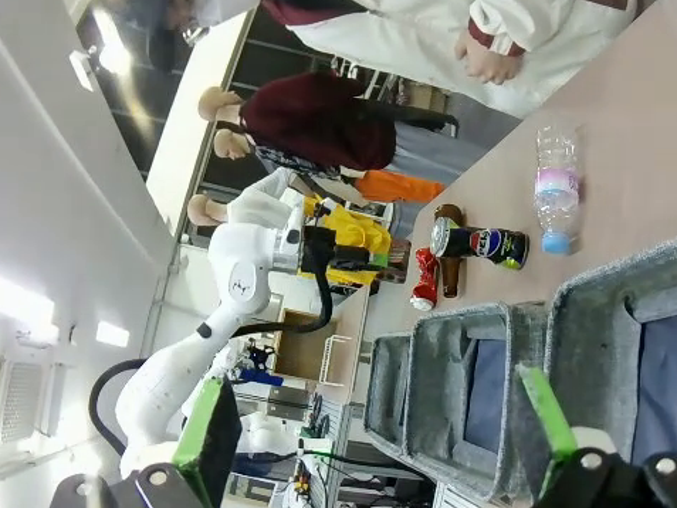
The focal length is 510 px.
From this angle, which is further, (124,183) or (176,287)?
(176,287)

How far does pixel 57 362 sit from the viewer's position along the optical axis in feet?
9.910

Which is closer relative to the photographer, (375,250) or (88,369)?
(375,250)

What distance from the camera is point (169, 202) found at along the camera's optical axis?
5284mm

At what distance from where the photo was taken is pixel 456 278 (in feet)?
3.018

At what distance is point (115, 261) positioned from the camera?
393.9cm

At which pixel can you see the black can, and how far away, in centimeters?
(480, 244), 68.4 centimeters

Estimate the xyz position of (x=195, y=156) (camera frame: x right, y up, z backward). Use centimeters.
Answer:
(-156.4, 105.3, -541.7)

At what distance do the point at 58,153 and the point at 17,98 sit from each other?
0.597m

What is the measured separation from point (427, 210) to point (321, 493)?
1.650 m

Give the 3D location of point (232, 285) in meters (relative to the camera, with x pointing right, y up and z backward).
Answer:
(-0.196, -0.059, -0.938)

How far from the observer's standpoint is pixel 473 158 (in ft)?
7.273

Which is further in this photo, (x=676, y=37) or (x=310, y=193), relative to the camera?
(x=310, y=193)

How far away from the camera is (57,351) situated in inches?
118.14

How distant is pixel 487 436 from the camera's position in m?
0.667

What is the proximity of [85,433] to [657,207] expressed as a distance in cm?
416.1

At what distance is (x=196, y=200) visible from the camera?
2.599m

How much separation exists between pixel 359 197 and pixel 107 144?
1.860m
